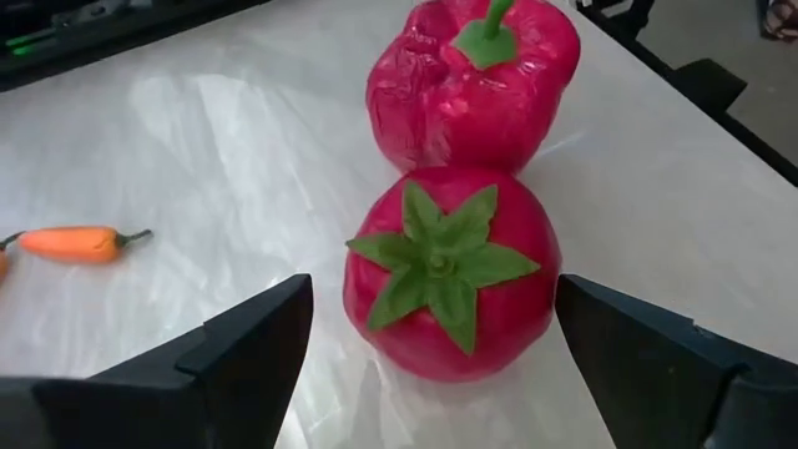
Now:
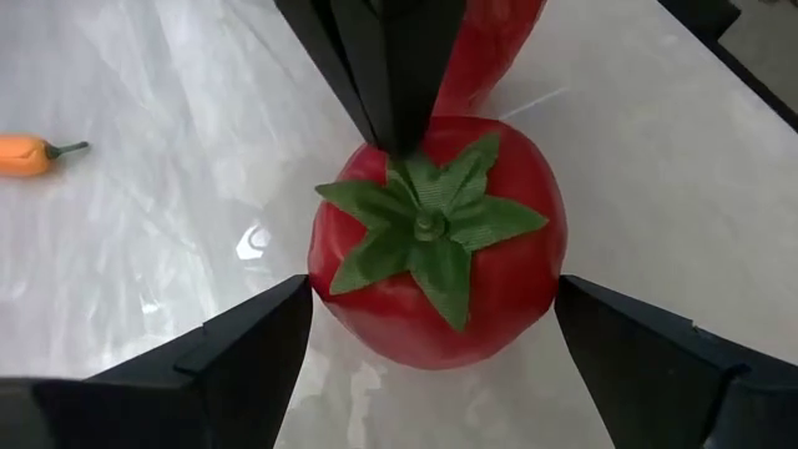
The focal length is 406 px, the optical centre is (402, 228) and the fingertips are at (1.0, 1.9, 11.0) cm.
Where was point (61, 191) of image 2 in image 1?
[127, 276]
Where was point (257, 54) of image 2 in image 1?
[299, 142]
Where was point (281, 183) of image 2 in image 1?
[321, 262]
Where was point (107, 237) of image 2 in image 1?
[165, 316]
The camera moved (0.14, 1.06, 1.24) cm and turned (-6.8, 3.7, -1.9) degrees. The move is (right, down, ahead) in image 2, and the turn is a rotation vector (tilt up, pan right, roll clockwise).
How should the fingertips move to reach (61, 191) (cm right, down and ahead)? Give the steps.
Match in image 1: (127, 276)
Lens distortion: small
Without the rotation = (127, 276) rotated by (6.8, -3.7, 1.9) degrees = (88, 219)
Disparity in y = 219 - 191 = 28 px
Pixels from centre = 219 - 228 = -9 px
Depth = (focal length × move down - pixels from centre × move ahead) / disparity = (406 × 1.06 - (-9) × 1.24) / 28 = (430.36 - (-11.16)) / 28 = 441.52 / 28 = 15.8 cm
Right of the camera ≈ -13.5 cm
Down from the camera ≈ -1.5 cm
From the fingertips = (right, down, depth) - fingertips = (-13.5, -1.5, 15.8) - (1.0, 1.9, 11.0) = (-14.5, -3.4, 4.8) cm
Is that point where the fingertips would close? no
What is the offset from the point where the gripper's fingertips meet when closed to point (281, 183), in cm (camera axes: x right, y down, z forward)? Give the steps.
Match in image 1: (321, 262)
Lens distortion: small
Without the rotation = (321, 262) rotated by (6.8, -3.7, 1.9) degrees = (293, 211)
Disparity in y = 211 - 183 = 28 px
Pixels from centre = 211 - 228 = -17 px
Depth = (focal length × move down - pixels from centre × move ahead) / disparity = (406 × 1.06 - (-17) × 1.24) / 28 = (430.36 - (-21.08)) / 28 = 451.44 / 28 = 16.1 cm
Right of the camera = (x - centre x) × depth / focal length = (281 - 402) × 16.1 / 406 = -4.8 cm
Down from the camera = (y - centre y) × depth / focal length = (183 - 228) × 16.1 / 406 = -1.8 cm
From the fingertips = (right, down, depth) - fingertips = (-4.8, -1.8, 16.1) - (1.0, 1.9, 11.0) = (-5.8, -3.7, 5.1) cm
Is that point where the fingertips would close? no
